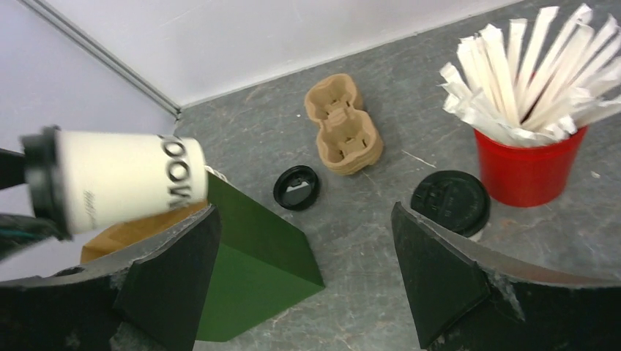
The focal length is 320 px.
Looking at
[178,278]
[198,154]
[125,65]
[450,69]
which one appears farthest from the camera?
[125,65]

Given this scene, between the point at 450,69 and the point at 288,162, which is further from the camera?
the point at 288,162

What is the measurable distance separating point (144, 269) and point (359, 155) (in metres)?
0.455

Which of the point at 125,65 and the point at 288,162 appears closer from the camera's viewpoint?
the point at 288,162

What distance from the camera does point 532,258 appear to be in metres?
0.404

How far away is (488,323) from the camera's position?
0.070 metres

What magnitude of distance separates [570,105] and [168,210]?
353 mm

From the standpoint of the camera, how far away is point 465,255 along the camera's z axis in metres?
0.087

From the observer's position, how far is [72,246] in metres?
0.778

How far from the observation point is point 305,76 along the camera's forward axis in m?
0.796

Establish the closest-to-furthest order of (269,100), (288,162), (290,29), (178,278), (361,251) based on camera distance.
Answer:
(178,278)
(361,251)
(288,162)
(290,29)
(269,100)

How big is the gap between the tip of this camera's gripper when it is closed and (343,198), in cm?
43.7

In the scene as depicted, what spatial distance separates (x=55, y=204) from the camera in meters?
0.209

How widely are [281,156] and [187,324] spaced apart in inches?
23.89

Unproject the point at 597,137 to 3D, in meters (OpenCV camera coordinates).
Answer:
(0.397, -0.054, 0.431)

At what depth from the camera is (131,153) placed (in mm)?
244

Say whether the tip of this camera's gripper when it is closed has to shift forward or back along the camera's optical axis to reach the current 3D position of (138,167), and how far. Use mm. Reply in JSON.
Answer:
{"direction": "forward", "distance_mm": 95}

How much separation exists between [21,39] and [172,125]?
426 mm

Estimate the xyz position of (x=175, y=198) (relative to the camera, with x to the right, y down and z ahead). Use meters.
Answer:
(-0.114, 0.019, 0.268)

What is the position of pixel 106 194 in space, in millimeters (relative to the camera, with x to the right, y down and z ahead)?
(-147, 13, 229)

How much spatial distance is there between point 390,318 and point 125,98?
93.7 centimetres

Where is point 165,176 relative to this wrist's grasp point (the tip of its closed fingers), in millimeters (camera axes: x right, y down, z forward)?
(-115, -17, 107)

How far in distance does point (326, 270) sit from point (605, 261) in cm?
36.2

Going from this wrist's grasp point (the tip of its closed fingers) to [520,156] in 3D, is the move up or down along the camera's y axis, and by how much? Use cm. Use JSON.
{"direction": "up", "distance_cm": 3.9}

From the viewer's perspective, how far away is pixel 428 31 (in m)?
0.670

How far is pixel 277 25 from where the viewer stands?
0.742 metres

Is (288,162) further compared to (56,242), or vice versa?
(56,242)
